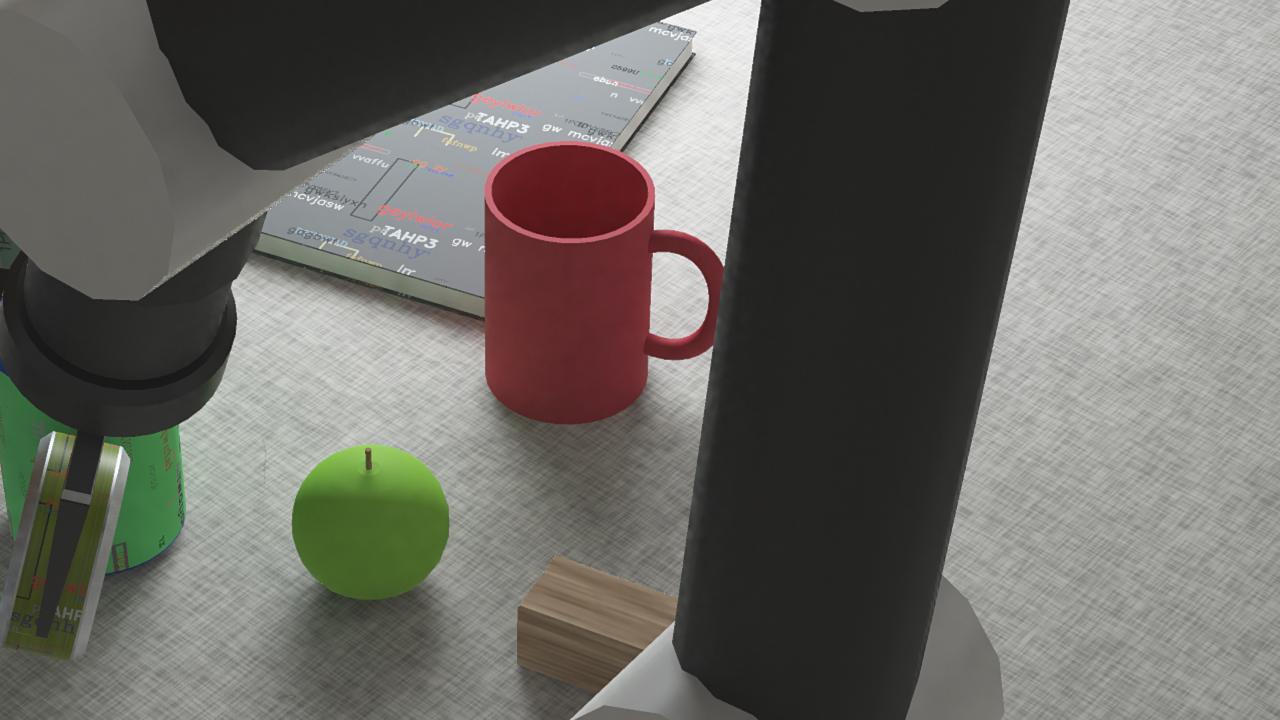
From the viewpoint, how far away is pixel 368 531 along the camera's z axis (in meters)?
1.192

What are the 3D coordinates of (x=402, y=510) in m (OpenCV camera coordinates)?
(-0.096, 0.061, 1.196)

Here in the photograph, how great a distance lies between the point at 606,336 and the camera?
1293 millimetres

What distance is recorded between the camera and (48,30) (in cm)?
85.3

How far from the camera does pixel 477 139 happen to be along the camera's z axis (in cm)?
145.9

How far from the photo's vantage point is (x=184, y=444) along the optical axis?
1.302 m

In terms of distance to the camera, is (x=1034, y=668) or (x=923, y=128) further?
(x=1034, y=668)

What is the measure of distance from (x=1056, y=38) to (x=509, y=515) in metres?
0.586

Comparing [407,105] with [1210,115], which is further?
[1210,115]

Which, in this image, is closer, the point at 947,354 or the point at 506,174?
the point at 947,354

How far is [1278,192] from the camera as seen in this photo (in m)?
1.470

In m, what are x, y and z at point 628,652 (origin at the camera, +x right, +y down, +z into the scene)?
(-0.005, 0.115, 1.170)

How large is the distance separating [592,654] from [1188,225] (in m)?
0.431

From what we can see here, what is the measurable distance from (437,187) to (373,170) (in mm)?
34

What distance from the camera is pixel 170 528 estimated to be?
4.074ft

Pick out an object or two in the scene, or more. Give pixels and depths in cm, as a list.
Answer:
- can (37, 550): 110.5 cm

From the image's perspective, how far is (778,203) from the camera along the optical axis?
75.6cm

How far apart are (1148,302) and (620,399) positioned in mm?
263
